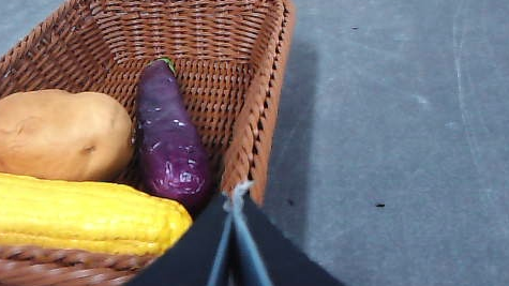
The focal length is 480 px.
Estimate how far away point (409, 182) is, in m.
0.302
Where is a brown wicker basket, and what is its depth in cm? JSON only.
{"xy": [210, 36], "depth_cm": 41.1}
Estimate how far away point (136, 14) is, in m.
0.412
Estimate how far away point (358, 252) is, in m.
0.261
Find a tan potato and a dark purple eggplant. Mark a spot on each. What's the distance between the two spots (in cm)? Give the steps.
Tan potato: at (45, 133), depth ≈ 24.9 cm
Dark purple eggplant: at (171, 145), depth ≈ 25.7 cm
Gap in the image plane ≈ 6.4 cm
Depth gap = 25.7 - 24.9 = 0.8 cm
Total distance = √(gap in the image plane² + depth gap²) = √(6.4² + 0.8²) = 6.4 cm
